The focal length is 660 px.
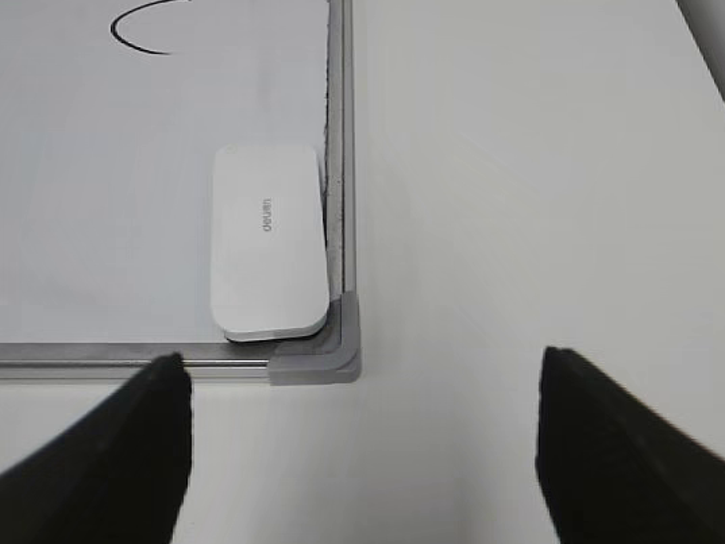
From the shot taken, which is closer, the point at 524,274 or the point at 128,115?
the point at 524,274

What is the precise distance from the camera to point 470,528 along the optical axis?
1.012 ft

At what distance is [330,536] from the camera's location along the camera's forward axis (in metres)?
0.306

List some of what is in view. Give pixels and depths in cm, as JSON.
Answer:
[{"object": "eraser", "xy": [267, 240], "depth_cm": 37.7}, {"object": "blackboard", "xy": [340, 93], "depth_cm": 45.9}]

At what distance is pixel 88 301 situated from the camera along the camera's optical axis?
0.366 metres

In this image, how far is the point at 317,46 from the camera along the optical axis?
1.600ft

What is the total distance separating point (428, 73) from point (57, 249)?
0.903 ft

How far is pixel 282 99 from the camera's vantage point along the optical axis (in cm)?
45.7

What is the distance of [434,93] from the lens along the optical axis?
18.41 inches

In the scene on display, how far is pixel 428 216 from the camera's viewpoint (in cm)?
40.8

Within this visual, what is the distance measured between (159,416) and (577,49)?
0.479m

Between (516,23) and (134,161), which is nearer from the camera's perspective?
(134,161)

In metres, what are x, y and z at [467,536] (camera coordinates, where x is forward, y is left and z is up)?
(0.306, -0.048, -0.121)

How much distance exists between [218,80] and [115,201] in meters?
0.121

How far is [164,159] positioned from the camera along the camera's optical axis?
0.425 meters

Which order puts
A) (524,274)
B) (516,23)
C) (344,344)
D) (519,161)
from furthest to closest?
1. (516,23)
2. (519,161)
3. (524,274)
4. (344,344)

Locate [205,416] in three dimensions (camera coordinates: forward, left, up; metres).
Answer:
(0.335, 0.078, -0.072)
